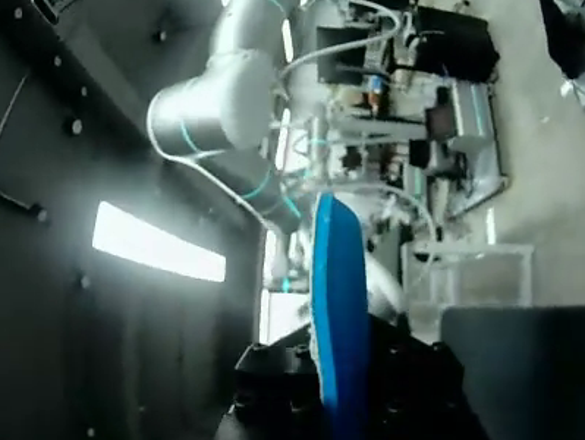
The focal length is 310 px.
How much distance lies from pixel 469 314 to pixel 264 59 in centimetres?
57.8

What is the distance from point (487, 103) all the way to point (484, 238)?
0.895 meters

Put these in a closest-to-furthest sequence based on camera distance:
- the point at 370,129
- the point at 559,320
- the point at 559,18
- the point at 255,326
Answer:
the point at 559,320 → the point at 559,18 → the point at 370,129 → the point at 255,326

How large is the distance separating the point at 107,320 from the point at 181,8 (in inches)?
130.53

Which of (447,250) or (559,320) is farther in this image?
(447,250)

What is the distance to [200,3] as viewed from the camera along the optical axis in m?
3.047

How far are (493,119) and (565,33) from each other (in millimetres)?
1241

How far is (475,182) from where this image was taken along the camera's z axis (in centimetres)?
177.9

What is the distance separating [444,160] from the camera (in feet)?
6.721

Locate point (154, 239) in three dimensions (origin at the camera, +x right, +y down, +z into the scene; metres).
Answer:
(-1.040, 0.152, 2.165)

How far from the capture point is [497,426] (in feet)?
1.044

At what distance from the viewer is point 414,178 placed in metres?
3.002

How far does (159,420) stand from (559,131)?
4.545 m

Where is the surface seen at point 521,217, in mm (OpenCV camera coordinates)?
(1188, -1, 1307)

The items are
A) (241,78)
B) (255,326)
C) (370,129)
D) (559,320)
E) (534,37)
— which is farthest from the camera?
(255,326)

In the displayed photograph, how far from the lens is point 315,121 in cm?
183.9

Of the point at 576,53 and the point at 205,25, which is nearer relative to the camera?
the point at 576,53

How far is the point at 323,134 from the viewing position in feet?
5.990

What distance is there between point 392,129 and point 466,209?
781 mm

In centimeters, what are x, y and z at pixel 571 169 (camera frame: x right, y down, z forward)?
(114.6, -20.6, 89.3)

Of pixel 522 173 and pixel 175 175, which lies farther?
pixel 175 175

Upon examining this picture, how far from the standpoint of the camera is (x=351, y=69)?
77.39 inches

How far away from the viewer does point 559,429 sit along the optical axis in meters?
0.185
